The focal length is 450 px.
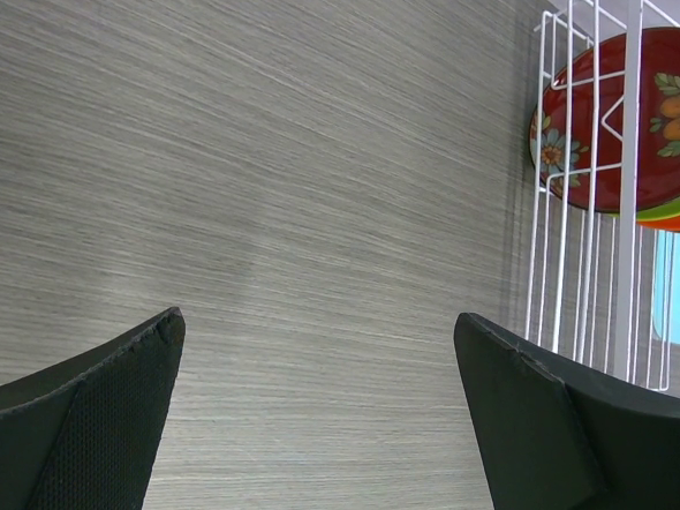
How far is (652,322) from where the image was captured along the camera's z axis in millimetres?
560

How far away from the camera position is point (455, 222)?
389 millimetres

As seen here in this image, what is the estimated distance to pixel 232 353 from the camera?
284 millimetres

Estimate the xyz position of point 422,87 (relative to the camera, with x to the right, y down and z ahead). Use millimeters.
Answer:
(68, -138, 375)

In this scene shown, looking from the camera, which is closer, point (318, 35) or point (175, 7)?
point (175, 7)

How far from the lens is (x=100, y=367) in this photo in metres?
0.093

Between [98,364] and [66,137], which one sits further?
[66,137]

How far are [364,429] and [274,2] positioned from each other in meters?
0.308

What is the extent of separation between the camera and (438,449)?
371 mm

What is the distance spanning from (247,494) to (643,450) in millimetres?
275

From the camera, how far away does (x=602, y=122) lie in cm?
38.5

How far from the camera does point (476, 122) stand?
1.333ft

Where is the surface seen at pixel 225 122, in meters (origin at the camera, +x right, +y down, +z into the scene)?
(-0.073, -0.084, 0.287)

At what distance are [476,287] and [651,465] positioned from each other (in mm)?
347

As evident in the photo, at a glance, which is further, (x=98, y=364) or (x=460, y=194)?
(x=460, y=194)

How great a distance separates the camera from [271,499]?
29.3cm

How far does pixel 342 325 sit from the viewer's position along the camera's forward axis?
0.327 m

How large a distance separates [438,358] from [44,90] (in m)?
0.324

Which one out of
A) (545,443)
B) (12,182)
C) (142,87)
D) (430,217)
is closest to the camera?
(545,443)

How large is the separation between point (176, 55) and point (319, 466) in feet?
0.932

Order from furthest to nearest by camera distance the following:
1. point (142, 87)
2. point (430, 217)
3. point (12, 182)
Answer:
point (430, 217) > point (142, 87) > point (12, 182)

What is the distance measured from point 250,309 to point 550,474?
22.6 cm

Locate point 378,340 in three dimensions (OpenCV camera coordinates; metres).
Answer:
(0.029, 0.065, 0.343)
